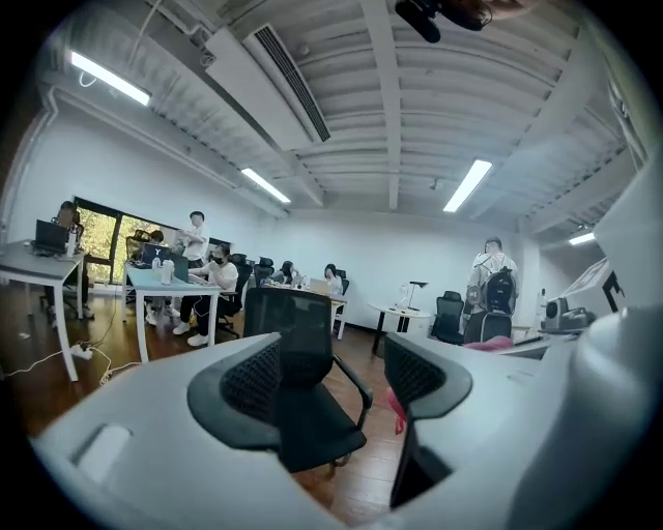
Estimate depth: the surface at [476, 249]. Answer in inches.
104.3 inches from the camera.
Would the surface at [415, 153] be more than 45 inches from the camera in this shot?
yes
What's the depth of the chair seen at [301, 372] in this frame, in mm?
The chair seen at [301, 372] sits about 692 millimetres away.
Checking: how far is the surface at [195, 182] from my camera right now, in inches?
81.9 inches.
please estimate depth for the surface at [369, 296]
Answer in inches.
123.2 inches or so.
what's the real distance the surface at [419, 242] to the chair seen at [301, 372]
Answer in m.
roughly 3.177 metres
